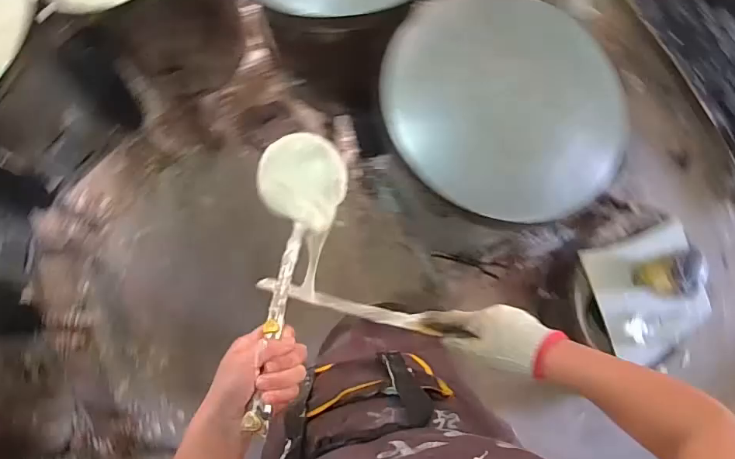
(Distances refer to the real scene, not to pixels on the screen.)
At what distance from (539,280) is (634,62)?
1188mm

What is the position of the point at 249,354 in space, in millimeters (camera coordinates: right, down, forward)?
(-102, 113, 404)

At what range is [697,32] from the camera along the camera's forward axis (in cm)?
156.2

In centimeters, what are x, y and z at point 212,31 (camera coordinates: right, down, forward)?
(-35.7, -44.6, 98.1)

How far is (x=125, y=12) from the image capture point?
0.825 meters

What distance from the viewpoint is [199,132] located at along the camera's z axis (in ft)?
4.936

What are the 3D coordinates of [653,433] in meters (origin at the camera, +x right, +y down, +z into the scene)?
(0.278, 0.213, 0.377)

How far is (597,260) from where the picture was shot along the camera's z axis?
3.260ft

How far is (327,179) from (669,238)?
89.0cm

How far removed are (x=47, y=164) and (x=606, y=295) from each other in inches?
55.60

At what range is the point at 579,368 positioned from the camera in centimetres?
44.7

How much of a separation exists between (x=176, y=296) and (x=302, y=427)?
1067 mm

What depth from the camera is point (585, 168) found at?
0.688m

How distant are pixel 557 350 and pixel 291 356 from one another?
0.895ft

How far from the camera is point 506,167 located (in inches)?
26.90

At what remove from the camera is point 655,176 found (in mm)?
1751

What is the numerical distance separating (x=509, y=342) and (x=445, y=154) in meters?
0.301

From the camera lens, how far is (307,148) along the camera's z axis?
0.560 metres
